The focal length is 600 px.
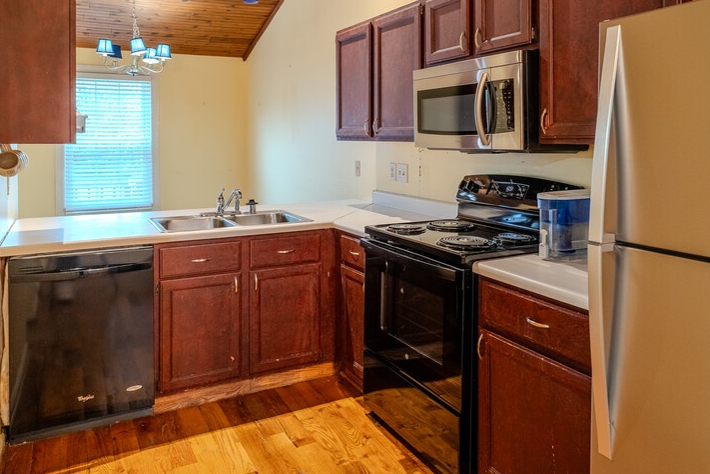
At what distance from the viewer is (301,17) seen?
5.27 m

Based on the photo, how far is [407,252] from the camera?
8.21 feet

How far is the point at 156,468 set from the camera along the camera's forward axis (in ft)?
8.28

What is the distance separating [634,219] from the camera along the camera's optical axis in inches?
52.9

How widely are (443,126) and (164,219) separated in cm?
168

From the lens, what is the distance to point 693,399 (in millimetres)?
1255

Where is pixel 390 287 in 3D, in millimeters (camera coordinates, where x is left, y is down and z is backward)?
(-161, 223, -2653)

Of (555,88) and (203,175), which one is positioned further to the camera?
(203,175)

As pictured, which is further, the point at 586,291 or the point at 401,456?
the point at 401,456

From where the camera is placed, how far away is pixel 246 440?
8.98 feet

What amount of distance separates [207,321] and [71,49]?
55.3 inches

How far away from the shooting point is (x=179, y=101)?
6.80m

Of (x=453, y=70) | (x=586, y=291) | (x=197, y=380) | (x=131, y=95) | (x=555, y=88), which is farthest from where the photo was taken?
(x=131, y=95)

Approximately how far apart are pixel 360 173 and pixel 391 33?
1.44 metres

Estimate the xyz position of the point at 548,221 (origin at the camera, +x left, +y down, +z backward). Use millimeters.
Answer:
(-714, -57, -2178)

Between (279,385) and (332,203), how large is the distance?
4.48 ft

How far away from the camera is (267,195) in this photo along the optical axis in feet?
21.4

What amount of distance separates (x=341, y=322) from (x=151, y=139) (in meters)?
4.36

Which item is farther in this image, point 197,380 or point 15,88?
point 197,380

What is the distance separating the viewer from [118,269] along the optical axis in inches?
110

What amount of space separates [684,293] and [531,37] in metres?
1.27

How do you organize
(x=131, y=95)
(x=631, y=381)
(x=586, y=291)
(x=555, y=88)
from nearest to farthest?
(x=631, y=381), (x=586, y=291), (x=555, y=88), (x=131, y=95)

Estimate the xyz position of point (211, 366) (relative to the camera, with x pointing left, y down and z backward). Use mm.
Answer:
(730, 657, -3085)
